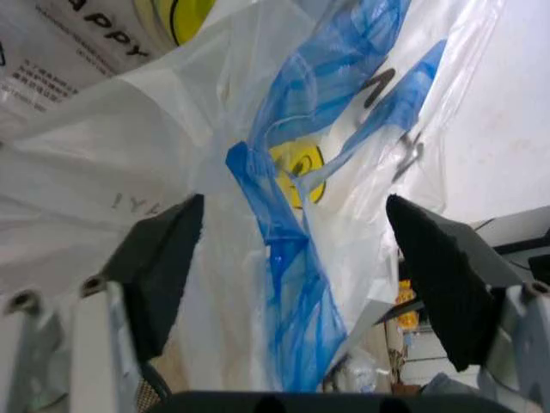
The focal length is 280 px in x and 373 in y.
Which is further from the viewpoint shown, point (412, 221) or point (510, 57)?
point (510, 57)

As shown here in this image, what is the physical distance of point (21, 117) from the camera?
0.204m

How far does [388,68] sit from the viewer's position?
23.3 centimetres

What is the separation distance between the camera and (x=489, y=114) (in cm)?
33.9

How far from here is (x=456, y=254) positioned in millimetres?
90

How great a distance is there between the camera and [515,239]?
117.0 centimetres

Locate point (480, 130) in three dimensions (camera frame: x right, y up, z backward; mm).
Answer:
(268, 76, -359)

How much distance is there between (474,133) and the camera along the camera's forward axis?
1.187ft

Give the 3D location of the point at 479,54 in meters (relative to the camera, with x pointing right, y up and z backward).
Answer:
(0.202, 0.113, -0.272)

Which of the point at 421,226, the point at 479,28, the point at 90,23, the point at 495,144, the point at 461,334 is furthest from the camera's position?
the point at 495,144

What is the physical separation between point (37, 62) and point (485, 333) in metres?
0.270

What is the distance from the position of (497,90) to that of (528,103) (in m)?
0.053

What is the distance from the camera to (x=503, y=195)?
1.572ft

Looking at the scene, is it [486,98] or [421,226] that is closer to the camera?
[421,226]

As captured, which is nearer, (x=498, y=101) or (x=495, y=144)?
(x=498, y=101)

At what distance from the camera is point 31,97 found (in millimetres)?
202

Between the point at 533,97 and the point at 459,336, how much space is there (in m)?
0.359

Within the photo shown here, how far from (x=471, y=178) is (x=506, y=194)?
0.323ft

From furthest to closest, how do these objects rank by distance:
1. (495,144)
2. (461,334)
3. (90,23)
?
(495,144)
(90,23)
(461,334)

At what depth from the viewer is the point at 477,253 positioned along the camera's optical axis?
0.089 metres

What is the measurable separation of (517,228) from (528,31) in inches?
45.26

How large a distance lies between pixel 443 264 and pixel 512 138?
1.281 ft

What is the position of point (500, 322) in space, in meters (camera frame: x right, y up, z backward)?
(0.063, -0.024, -0.078)
